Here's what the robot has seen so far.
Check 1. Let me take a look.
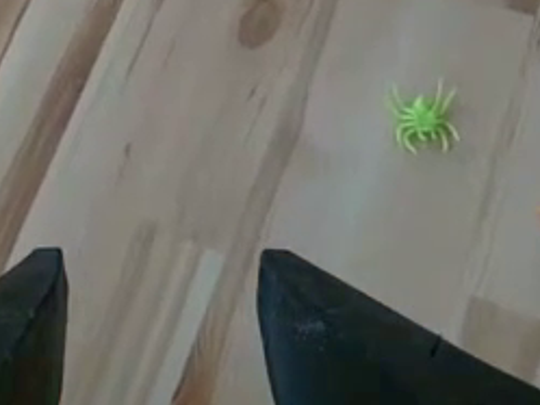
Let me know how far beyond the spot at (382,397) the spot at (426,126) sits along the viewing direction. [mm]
243 mm
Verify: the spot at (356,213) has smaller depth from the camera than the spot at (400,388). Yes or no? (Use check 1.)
no
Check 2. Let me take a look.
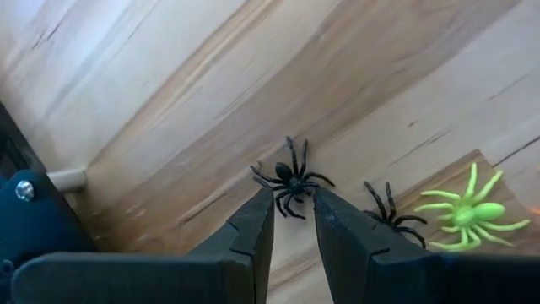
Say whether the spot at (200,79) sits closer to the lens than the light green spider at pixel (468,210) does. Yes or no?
no
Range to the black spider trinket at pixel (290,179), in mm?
115 mm
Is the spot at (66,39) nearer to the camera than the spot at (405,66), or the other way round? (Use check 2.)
the spot at (405,66)
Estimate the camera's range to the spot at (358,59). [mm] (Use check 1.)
324 mm
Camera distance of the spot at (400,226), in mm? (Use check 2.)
105 mm
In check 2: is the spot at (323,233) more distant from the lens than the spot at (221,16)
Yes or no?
no
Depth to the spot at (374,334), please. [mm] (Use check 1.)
81 mm
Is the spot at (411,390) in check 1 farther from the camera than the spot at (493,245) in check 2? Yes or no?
no
